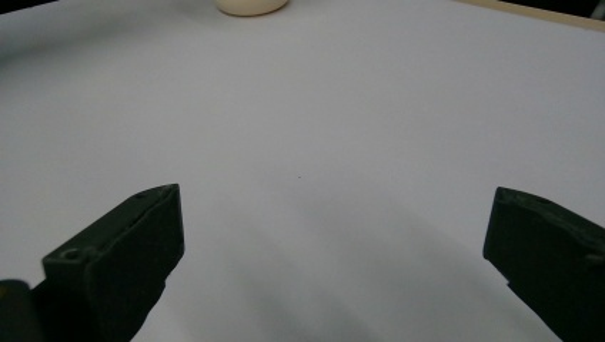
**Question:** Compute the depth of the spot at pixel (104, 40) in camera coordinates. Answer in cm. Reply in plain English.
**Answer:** Along the camera's viewing axis, the spot at pixel (104, 40) is 36.3 centimetres out.

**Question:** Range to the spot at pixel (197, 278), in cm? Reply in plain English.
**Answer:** From the viewpoint of this photo, the spot at pixel (197, 278) is 15.9 centimetres away.

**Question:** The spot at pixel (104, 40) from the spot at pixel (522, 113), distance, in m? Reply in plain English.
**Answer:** The spot at pixel (522, 113) lies at a distance from the spot at pixel (104, 40) of about 0.434 metres.

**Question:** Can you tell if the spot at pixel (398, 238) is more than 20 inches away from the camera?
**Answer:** No.

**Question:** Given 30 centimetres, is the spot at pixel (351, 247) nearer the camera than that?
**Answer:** Yes.

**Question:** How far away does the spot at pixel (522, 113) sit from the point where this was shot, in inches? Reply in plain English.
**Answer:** Relative to the camera, the spot at pixel (522, 113) sits at a depth of 9.0 inches.

